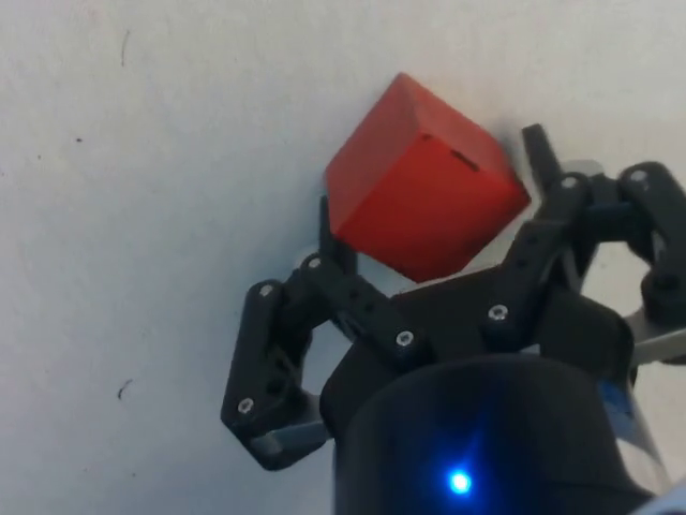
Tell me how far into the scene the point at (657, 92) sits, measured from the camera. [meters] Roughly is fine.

0.25 meters

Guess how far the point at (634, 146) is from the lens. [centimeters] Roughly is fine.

26 centimeters

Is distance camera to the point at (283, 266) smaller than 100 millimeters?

no

